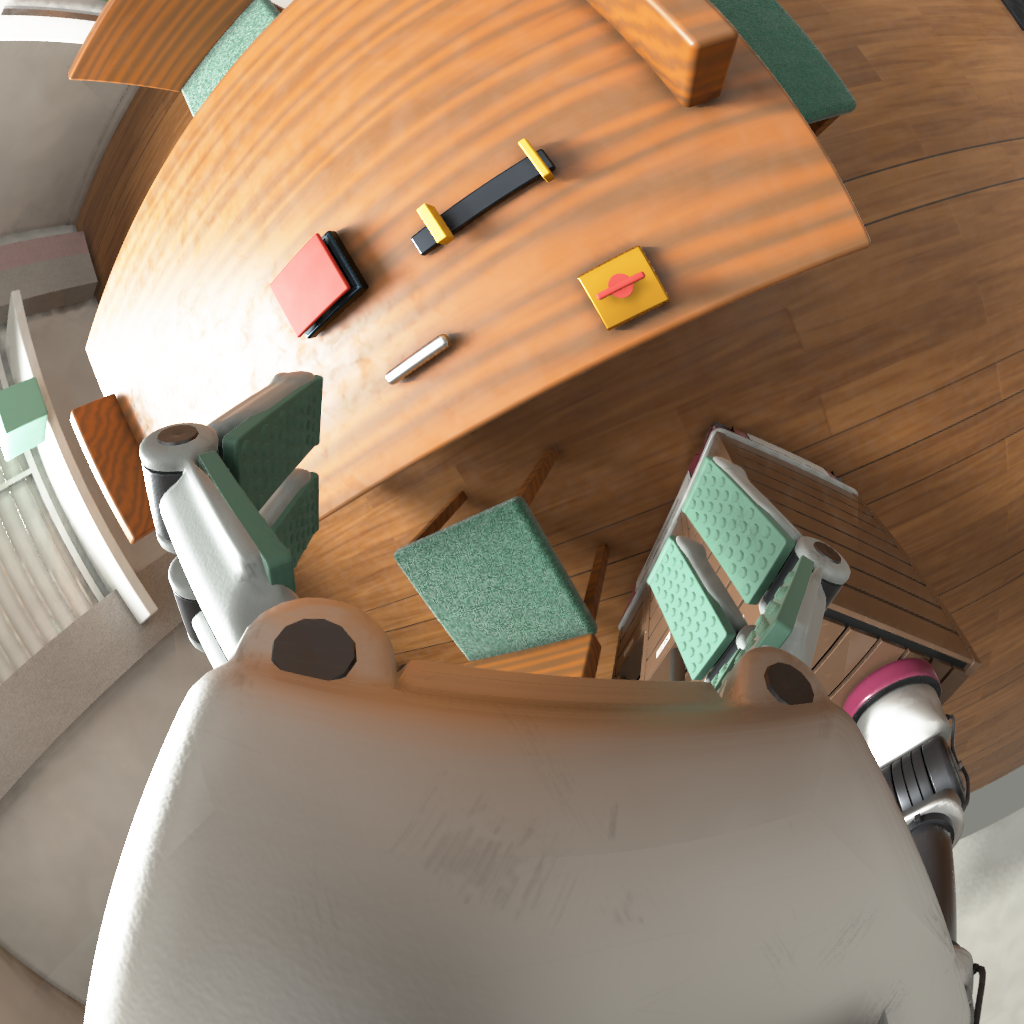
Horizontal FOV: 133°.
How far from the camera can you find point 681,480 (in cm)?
132.2

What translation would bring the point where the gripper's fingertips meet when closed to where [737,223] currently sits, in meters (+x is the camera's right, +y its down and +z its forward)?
(0.277, -0.346, 0.279)

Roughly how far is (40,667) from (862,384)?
3294 mm

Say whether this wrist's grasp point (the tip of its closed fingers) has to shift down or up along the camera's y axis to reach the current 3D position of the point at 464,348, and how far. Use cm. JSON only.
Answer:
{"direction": "up", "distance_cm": 22.3}

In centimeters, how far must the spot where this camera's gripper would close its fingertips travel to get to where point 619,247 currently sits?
48.8

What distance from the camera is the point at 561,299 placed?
20.51 inches

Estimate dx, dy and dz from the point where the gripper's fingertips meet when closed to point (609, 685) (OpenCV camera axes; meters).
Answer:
(0.013, 0.026, -0.082)

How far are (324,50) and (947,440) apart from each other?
192.1 centimetres

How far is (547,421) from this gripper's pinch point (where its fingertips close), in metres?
1.277

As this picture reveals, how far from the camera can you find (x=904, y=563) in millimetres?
673

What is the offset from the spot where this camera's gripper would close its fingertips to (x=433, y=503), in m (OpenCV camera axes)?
(-0.294, -0.026, 1.510)

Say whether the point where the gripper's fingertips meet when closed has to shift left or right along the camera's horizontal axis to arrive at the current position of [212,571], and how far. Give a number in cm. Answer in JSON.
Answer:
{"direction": "left", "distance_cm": 3.7}

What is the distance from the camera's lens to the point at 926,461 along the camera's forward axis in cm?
100.0

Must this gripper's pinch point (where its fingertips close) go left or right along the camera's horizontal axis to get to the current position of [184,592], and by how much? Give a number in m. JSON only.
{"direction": "left", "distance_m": 0.066}

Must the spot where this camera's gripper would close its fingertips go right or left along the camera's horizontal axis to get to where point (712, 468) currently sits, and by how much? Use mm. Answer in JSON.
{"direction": "right", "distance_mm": 61}

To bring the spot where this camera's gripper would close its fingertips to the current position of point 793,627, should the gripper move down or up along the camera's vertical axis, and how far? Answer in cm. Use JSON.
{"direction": "down", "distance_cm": 2.5}

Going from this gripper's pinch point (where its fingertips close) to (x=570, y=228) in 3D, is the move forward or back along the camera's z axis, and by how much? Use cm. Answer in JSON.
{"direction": "forward", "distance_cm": 34.5}

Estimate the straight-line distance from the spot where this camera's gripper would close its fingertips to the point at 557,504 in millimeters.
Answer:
1370

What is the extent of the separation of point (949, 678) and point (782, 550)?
0.814m

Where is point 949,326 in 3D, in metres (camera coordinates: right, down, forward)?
(1.362, -0.578, 0.794)
